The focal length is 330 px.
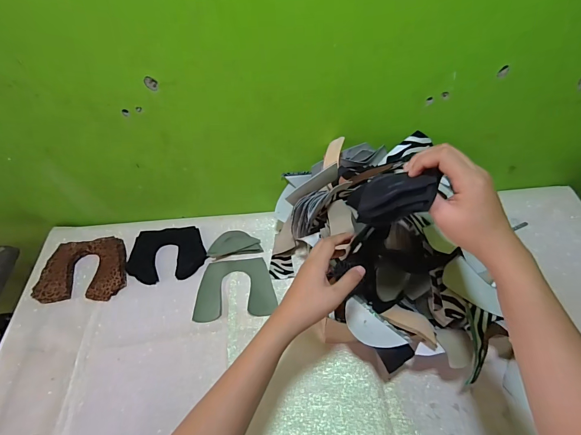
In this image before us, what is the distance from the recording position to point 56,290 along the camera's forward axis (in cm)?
66.4

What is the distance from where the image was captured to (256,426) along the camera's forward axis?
1.740ft

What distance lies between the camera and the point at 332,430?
1.713 ft

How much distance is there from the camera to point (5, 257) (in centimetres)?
75.6

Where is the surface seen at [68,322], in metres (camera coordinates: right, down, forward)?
(-0.427, 0.202, 0.644)

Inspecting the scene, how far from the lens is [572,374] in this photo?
27.4 cm

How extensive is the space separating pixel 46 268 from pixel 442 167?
2.490 feet

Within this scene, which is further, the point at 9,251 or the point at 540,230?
the point at 9,251

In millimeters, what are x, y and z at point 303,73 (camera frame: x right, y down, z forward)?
(20, -226, 527)

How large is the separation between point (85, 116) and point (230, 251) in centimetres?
35.8

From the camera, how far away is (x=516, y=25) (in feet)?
1.569

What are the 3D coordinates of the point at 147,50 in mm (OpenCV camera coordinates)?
(-207, -242, 486)

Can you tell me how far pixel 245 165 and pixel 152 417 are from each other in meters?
0.480

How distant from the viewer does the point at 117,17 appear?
448 mm

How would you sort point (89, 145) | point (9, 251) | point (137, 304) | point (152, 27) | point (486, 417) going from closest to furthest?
1. point (152, 27)
2. point (486, 417)
3. point (89, 145)
4. point (137, 304)
5. point (9, 251)

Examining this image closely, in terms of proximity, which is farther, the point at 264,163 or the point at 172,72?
the point at 264,163

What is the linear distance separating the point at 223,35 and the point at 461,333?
55.3 cm

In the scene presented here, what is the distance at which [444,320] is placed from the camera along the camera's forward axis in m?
0.488

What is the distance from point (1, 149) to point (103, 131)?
20.3 centimetres

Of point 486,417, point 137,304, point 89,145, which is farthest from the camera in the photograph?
point 137,304

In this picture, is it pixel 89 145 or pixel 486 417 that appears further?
pixel 89 145

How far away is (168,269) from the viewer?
69.8cm

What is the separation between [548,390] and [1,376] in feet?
2.595
